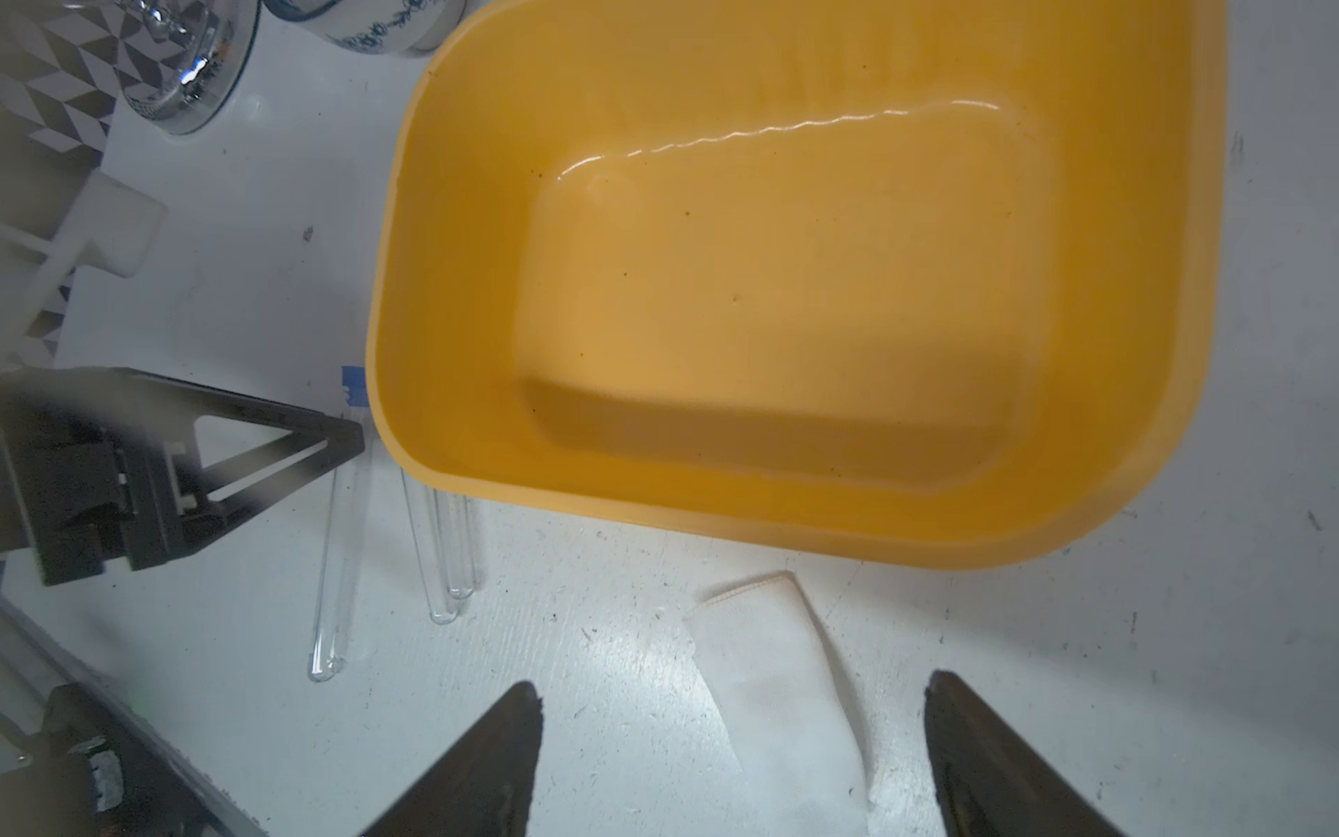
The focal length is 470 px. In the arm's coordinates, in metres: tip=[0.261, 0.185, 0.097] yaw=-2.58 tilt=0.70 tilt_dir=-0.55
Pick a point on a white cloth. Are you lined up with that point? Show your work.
White cloth: pixel (775, 681)
Spot straight below the gripper: (782, 618)
Gap right in the image: about -0.003 m
Gap up in the image: about -0.022 m
Image right, in the arm's axes = (cos(yaw), sin(yaw)) = (cos(-2.58), sin(-2.58)) = (-0.846, -0.533)
Image up, in the arm's axes = (-sin(yaw), cos(yaw)) = (0.533, -0.846)
Move = gap right * image right + gap up * image up = -0.003 * (-0.846, -0.533) + (-0.022) * (0.533, -0.846) = (-0.009, 0.020) m
New position = tip + move = (0.261, 0.185) + (-0.009, 0.020) = (0.252, 0.205) m
Length of the move = sqrt((-0.009)^2 + 0.020^2) = 0.022 m
Lined up (within 0.02 m)? 0.022 >= 0.02, so no
